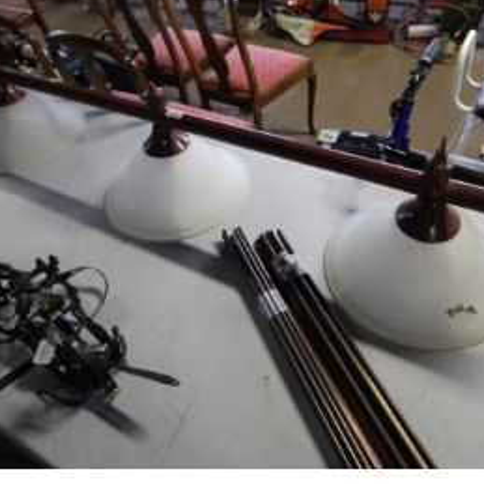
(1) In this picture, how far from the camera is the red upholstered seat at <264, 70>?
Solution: 2.144 metres
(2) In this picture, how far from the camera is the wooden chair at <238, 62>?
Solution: 2.164 metres
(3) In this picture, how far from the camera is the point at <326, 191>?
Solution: 1.211 metres
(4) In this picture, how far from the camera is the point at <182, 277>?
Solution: 1.084 metres
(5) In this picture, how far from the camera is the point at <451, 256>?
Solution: 0.909 metres
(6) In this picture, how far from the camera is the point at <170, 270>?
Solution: 1.101 metres
